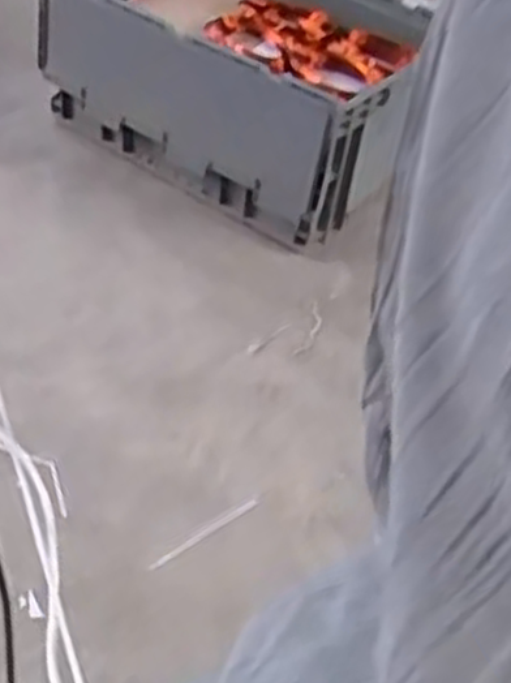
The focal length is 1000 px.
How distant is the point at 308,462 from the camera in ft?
4.398

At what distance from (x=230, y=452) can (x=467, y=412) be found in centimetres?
108.1

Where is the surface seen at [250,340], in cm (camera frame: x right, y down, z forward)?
(-0.7, -0.1, 152.4)

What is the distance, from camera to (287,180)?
5.315ft

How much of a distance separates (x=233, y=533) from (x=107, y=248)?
0.613m

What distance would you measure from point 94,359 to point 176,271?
0.850 feet

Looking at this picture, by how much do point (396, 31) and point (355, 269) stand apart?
49.6 cm

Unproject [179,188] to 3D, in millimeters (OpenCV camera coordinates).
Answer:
(-141, -282, 1834)

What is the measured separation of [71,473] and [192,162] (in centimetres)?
70.1

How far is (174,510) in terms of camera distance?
1237 mm

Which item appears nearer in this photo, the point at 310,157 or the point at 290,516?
the point at 290,516

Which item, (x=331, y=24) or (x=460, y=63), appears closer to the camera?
(x=460, y=63)

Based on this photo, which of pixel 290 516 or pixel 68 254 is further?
pixel 68 254

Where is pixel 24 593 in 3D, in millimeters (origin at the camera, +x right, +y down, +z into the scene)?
(-266, 289, 1155)

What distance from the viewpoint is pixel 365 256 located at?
5.587ft

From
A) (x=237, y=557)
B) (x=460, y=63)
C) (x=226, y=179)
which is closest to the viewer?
(x=460, y=63)

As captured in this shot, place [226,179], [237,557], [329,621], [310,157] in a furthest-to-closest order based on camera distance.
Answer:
[226,179] → [310,157] → [237,557] → [329,621]

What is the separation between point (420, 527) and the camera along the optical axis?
0.257 metres

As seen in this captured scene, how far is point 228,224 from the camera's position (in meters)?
1.768

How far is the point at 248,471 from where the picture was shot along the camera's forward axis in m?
1.295

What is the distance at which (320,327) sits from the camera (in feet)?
5.106

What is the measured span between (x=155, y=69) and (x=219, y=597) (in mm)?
961

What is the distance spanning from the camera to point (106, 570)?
117.0 centimetres
